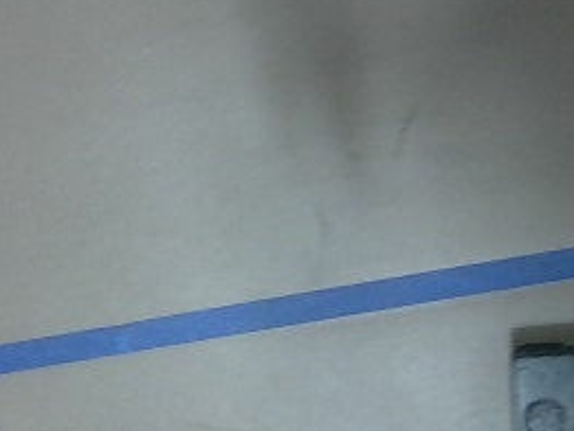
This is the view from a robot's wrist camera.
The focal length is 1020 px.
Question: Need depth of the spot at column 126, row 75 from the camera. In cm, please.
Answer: 31.9

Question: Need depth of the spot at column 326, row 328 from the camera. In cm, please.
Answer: 33.3

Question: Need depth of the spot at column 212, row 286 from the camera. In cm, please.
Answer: 33.4

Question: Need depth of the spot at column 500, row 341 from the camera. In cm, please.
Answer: 32.6

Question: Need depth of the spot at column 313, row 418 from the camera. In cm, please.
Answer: 34.1

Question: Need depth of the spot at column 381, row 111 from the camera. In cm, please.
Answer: 31.3

